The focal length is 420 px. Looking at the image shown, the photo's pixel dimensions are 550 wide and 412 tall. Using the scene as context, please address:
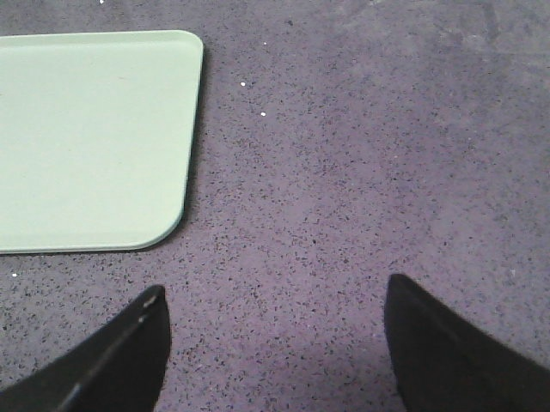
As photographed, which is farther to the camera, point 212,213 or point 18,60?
point 18,60

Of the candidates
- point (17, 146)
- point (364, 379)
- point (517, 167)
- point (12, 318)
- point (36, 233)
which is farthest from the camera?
point (17, 146)

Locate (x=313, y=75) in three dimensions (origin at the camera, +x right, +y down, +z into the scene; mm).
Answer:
(41, -121, 426)

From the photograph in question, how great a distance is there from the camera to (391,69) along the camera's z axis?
427mm

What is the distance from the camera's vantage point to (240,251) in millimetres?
310

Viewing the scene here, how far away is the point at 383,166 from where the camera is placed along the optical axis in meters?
0.354

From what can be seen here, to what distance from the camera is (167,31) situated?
1.508 feet

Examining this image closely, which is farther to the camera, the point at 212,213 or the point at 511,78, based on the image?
the point at 511,78

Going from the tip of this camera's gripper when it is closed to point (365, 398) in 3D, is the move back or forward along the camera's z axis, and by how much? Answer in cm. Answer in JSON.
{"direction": "forward", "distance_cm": 13.4}

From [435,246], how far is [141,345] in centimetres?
26.1

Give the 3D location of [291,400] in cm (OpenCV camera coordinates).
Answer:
(1.1, 12.0, 25.1)

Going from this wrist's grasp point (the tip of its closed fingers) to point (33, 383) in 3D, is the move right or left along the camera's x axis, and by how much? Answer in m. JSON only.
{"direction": "left", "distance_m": 0.042}

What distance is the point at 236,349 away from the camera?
0.883ft

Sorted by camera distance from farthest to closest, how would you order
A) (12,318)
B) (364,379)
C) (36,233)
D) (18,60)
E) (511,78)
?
(18,60) > (511,78) > (36,233) > (12,318) > (364,379)

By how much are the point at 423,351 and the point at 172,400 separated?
207 mm

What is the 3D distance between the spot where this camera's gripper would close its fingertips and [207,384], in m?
0.169

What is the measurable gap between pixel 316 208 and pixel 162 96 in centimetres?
19.4

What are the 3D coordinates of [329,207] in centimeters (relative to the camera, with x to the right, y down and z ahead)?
(4.5, 0.9, 33.1)

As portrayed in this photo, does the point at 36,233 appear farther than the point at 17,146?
No

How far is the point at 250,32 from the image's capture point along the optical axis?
0.475 metres

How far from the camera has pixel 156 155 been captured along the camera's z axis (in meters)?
0.366

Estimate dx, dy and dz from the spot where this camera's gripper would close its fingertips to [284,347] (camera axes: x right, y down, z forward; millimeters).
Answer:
(4, 64, 152)

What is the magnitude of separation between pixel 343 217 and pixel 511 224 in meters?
0.123

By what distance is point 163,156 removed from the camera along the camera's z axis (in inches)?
14.37

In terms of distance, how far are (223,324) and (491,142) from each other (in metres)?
0.269

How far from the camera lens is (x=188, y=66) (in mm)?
438

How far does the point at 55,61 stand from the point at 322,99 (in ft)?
0.931
